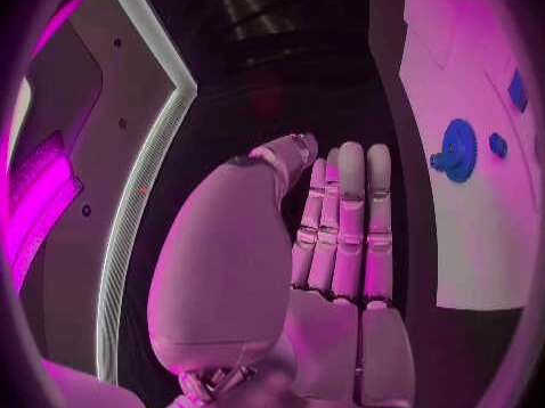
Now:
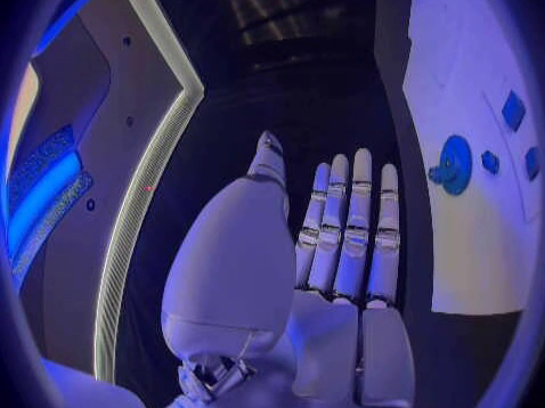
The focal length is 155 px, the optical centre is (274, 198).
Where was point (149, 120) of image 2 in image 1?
[143, 121]
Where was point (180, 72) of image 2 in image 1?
[173, 71]
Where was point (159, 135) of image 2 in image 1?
[152, 135]
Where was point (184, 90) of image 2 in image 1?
[176, 89]
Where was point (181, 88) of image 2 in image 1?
[174, 87]
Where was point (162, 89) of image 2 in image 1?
[154, 89]
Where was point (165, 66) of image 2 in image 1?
[157, 66]
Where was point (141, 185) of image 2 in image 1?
[137, 187]
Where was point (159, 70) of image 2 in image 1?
[151, 70]
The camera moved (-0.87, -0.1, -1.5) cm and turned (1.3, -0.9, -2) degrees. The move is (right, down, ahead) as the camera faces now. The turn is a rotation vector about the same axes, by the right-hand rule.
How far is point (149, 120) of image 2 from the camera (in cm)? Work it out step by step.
Same point in image 1: (143, 121)
Lens distortion: too large to triangulate
Depth by eye ≈ 110.8 cm
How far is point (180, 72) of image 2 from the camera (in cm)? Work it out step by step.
Same point in image 1: (173, 71)
Lens distortion: too large to triangulate
Depth by eye ≈ 127.1 cm
